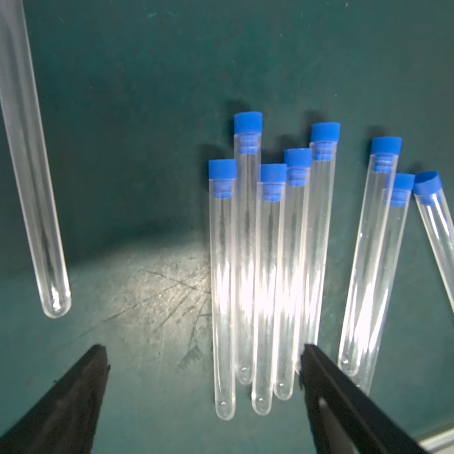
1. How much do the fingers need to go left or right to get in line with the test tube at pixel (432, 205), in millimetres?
The left/right gap between the gripper fingers and the test tube at pixel (432, 205) measures 162 mm to the right.
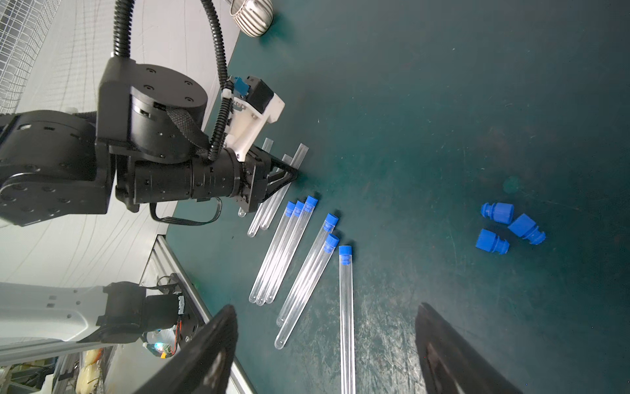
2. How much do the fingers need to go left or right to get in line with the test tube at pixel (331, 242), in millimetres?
The left/right gap between the gripper fingers and the test tube at pixel (331, 242) measures 10 mm to the right.
